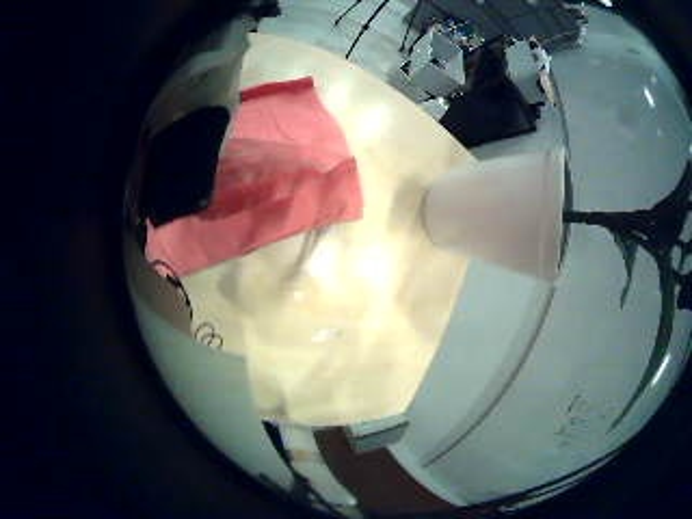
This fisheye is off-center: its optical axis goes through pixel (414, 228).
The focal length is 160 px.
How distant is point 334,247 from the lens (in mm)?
207

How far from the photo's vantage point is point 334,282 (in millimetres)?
210

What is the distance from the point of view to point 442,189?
25.0 cm

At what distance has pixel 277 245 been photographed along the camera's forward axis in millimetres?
164

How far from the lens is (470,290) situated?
76.8cm

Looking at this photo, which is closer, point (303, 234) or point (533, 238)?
point (533, 238)

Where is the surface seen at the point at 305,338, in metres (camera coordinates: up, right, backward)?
(-0.168, -0.167, -0.187)

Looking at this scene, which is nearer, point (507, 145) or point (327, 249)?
point (327, 249)

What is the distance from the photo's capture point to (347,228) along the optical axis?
0.215m

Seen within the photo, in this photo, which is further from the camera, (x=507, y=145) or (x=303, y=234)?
(x=507, y=145)

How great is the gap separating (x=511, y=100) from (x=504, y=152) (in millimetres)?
338

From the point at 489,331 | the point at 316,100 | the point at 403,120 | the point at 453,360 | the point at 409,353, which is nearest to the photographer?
the point at 316,100

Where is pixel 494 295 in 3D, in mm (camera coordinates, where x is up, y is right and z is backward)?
(-309, 364, -674)

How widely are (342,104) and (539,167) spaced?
267mm

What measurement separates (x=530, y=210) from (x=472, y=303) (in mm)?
738

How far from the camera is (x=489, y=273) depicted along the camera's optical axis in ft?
2.368

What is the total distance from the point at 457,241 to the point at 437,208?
0.193 feet

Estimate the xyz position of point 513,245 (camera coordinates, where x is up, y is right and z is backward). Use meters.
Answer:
(-0.018, 0.105, -0.157)

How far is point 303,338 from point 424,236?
0.265 m

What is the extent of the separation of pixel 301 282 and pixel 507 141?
1.226 m

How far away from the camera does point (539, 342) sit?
455 millimetres

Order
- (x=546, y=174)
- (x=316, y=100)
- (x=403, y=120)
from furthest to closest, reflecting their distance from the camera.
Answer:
(x=403, y=120) → (x=316, y=100) → (x=546, y=174)

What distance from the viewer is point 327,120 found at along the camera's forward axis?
0.163 m
